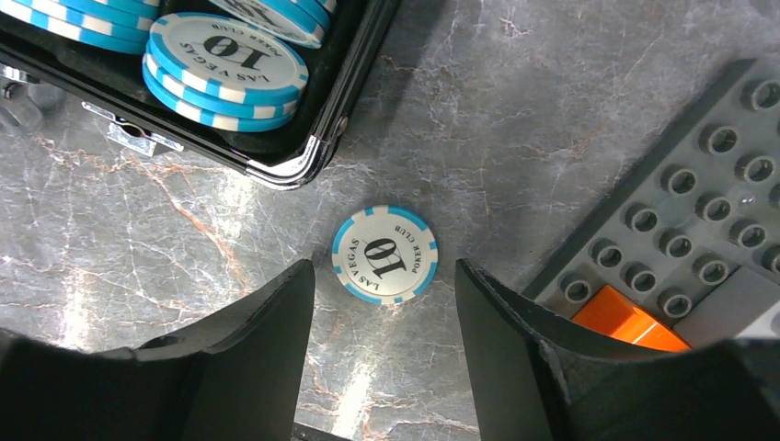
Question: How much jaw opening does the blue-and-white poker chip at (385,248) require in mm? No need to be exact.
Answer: ~40 millimetres

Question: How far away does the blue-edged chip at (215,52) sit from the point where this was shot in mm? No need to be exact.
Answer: ~100 millimetres

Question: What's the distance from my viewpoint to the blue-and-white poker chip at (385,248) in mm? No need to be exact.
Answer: ~150 millimetres

